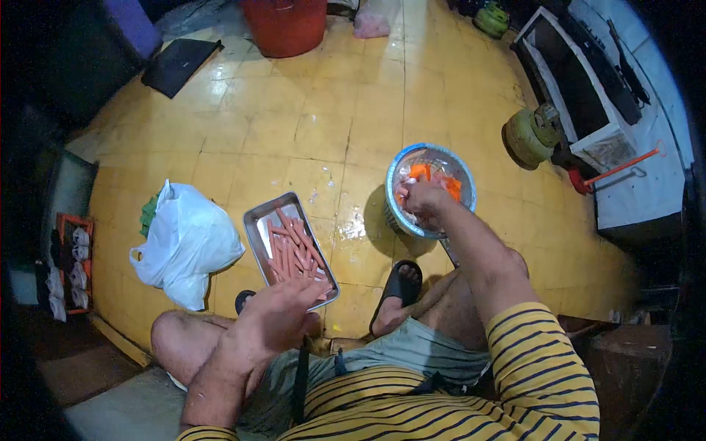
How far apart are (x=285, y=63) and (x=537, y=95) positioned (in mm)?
1419

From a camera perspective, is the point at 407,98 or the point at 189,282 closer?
the point at 189,282

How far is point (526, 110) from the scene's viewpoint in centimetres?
66.1

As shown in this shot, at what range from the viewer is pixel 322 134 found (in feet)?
2.550

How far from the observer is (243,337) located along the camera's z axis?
23.0 cm

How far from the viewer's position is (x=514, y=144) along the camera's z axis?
78.1 centimetres

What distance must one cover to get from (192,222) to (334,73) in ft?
2.643

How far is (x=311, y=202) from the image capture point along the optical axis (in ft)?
2.447

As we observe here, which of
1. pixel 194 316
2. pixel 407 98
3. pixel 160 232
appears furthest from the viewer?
pixel 407 98

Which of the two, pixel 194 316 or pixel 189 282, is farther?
pixel 189 282

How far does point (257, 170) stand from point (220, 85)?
1.716 feet

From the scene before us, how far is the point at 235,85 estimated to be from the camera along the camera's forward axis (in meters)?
0.784

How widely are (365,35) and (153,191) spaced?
4.081 ft

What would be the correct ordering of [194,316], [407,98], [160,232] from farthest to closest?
[407,98]
[160,232]
[194,316]

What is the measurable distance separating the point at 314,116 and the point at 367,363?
805 mm

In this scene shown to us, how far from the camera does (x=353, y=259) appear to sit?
72.4 centimetres

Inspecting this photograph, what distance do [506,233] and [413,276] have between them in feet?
1.427

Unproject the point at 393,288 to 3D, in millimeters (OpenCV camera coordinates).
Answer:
(126, 214, 684)

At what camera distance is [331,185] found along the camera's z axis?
0.756 meters

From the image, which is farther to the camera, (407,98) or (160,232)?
(407,98)

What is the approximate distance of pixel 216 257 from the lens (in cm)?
58.6

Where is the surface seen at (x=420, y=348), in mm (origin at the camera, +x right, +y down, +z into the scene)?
(127, 245, 369)

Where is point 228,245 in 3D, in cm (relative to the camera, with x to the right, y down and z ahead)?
(-37.2, 7.8, 60.4)
